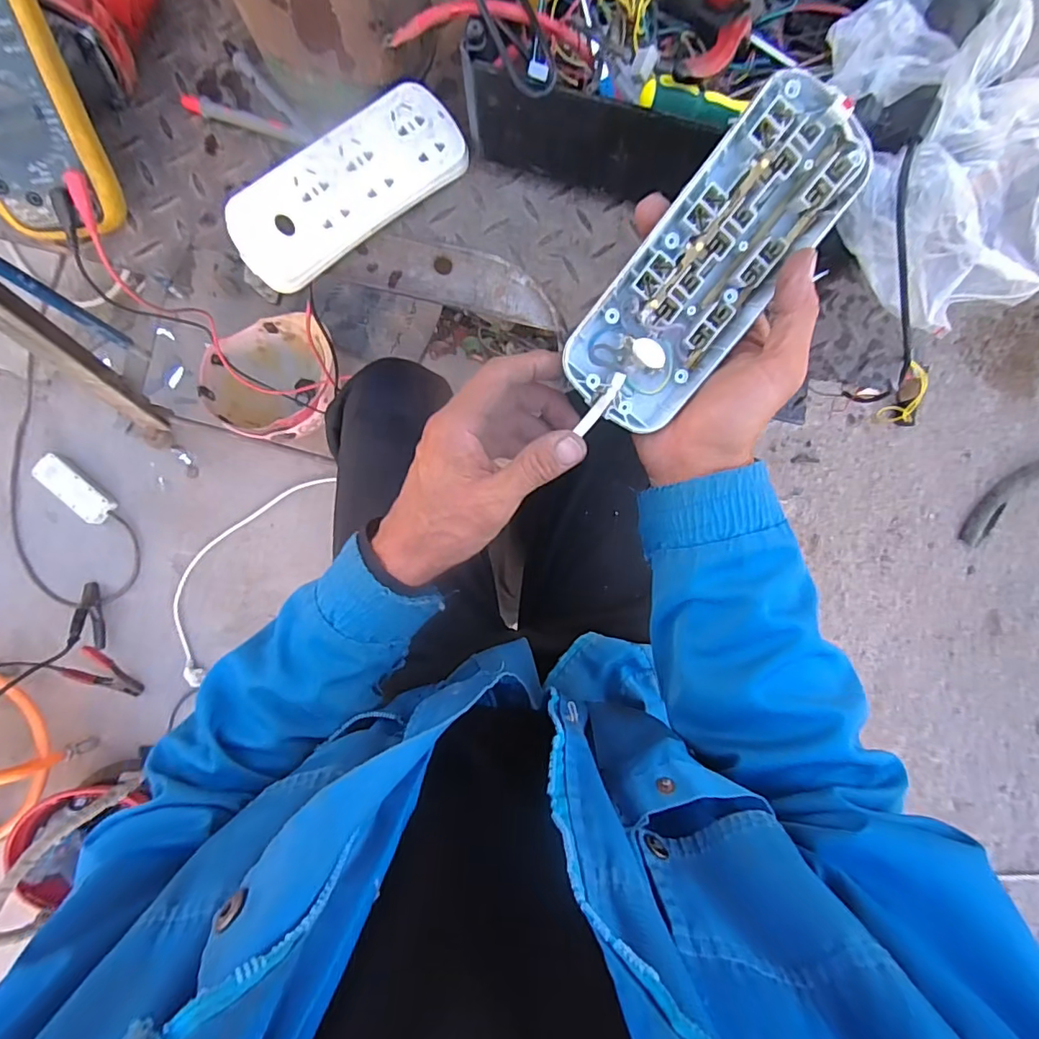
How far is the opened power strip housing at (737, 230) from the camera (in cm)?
29.8
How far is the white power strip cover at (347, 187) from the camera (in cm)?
41.4
